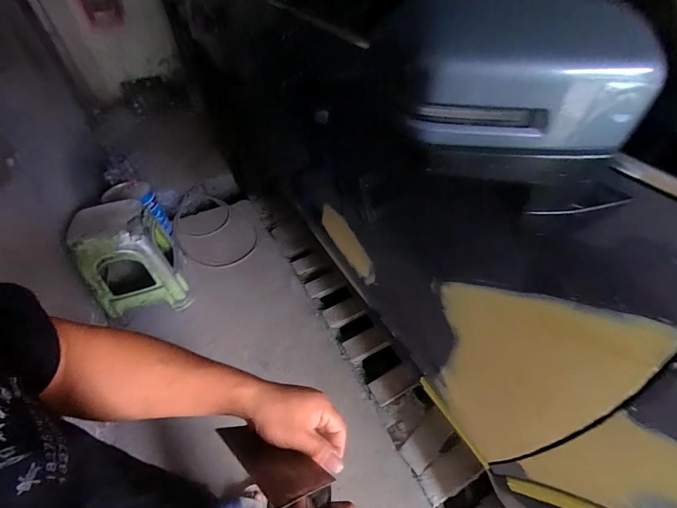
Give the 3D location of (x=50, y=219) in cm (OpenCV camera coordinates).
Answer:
(-121.9, -14.7, 128.8)

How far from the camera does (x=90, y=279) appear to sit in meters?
1.352

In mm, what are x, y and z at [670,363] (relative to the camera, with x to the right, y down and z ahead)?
(352, 117, 323)

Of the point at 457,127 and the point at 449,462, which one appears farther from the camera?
the point at 449,462

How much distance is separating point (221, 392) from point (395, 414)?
1168 millimetres

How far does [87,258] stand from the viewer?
1.284 meters

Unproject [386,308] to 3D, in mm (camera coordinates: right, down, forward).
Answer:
(222, 252, 1399)

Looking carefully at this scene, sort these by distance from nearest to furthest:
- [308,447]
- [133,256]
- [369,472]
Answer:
[308,447] → [369,472] → [133,256]

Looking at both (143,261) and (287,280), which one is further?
(287,280)

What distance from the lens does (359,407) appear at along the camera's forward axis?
129.4 centimetres

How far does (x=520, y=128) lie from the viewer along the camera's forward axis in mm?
277

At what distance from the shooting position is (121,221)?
1.356 m

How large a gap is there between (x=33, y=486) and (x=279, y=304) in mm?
1507

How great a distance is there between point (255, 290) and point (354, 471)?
1.008 metres

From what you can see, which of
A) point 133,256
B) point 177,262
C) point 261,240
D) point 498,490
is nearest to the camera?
point 498,490

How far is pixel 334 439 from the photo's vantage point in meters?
0.338

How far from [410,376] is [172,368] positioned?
3.987 ft

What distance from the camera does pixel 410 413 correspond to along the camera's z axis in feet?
4.246

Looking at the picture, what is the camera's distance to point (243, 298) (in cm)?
169.6

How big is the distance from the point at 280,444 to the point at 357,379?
1136 millimetres

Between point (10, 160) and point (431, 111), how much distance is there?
176.6 cm

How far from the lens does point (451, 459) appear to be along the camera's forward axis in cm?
117.0
